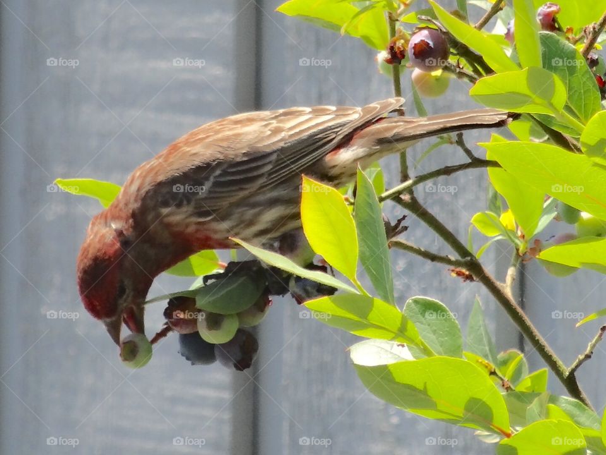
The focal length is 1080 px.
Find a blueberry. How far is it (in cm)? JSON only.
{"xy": [428, 50], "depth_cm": 25.9}
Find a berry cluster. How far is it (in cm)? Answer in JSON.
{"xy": [222, 327], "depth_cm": 28.3}
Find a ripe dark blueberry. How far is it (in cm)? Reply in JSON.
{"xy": [308, 289], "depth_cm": 28.2}
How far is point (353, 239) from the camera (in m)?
0.207
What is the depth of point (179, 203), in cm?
38.6
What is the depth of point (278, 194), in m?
0.388
